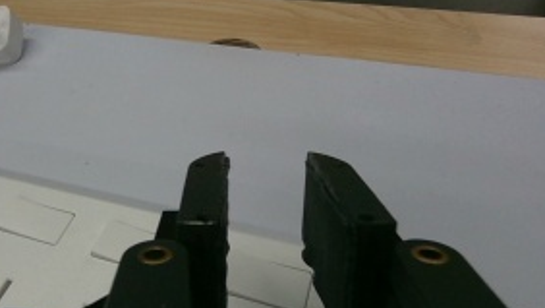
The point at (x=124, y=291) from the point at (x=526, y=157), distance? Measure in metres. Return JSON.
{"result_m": 0.186}
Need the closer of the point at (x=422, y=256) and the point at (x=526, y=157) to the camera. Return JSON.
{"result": "point at (x=422, y=256)"}
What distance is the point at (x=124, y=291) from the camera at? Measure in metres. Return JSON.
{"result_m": 0.061}
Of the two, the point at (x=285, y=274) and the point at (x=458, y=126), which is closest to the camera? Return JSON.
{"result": "point at (x=285, y=274)"}
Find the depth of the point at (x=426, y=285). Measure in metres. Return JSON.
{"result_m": 0.066}
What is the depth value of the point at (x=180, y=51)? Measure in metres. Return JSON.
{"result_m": 0.256}
